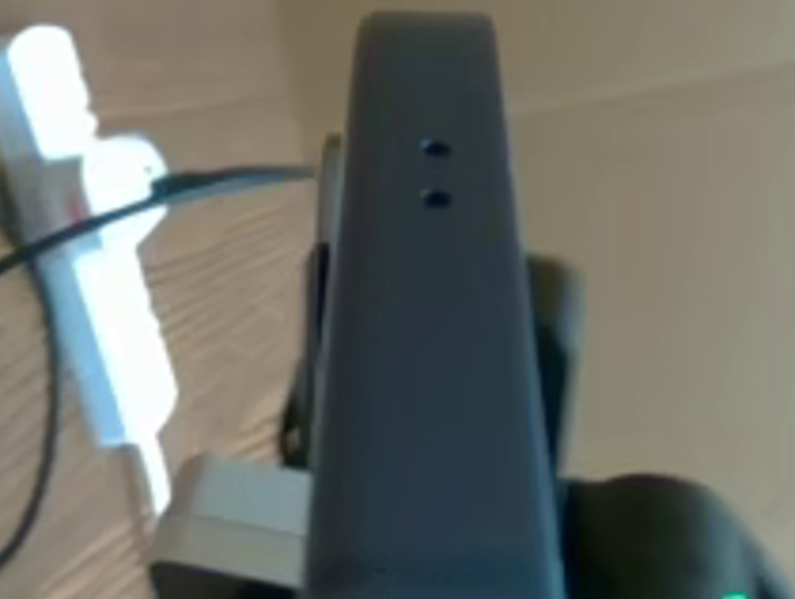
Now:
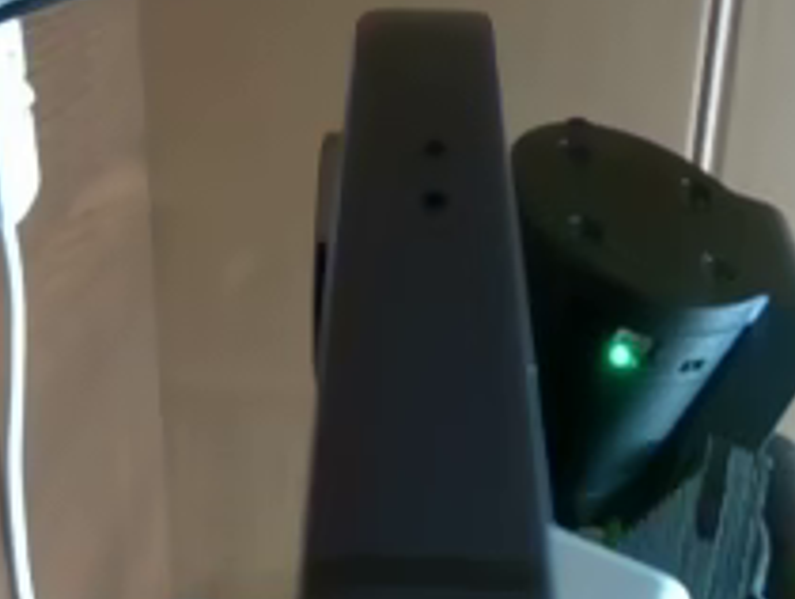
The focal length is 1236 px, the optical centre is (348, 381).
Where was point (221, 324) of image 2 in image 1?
hidden
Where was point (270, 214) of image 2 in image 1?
hidden
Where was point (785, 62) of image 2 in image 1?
out of view
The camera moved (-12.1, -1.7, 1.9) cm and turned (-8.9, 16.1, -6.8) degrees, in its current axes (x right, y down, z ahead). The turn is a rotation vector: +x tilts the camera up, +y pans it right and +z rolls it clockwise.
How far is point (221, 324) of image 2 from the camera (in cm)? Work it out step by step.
In image 1: hidden, so can't triangulate
Estimated depth ≈ 103.6 cm
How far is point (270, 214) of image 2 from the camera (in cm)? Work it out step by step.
In image 1: hidden, so can't triangulate
Estimated depth ≈ 99.8 cm
